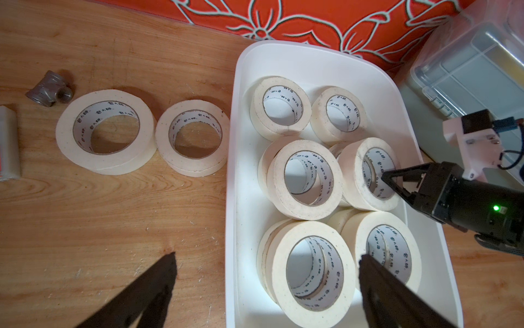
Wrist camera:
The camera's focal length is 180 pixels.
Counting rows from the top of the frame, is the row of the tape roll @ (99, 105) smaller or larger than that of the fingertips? smaller
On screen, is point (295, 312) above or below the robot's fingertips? below
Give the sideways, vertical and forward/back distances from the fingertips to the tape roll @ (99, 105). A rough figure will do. left 24 centimeters, then up 3 centimeters, then forward 21 centimeters
